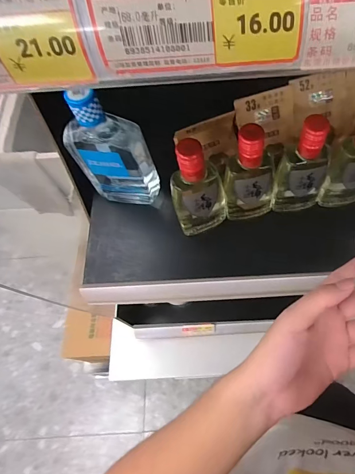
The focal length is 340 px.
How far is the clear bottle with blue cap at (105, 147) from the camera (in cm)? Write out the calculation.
Edge pixels: (69, 89), (151, 204)
Physical span ≈ 17.1 cm
Span in the image = √((151 - 69)² + (204 - 89)²) = 141 px
Distance from the camera = focal length · physical span / span in the image = 340 · 17.1 / 141 = 41.2 cm
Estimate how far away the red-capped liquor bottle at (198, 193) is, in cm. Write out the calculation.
Edge pixels: (186, 137), (205, 231)
Physical span ≈ 11.3 cm
Span in the image = √((205 - 186)² + (231 - 137)²) = 96 px
Distance from the camera = focal length · physical span / span in the image = 340 · 11.3 / 96 = 40.0 cm
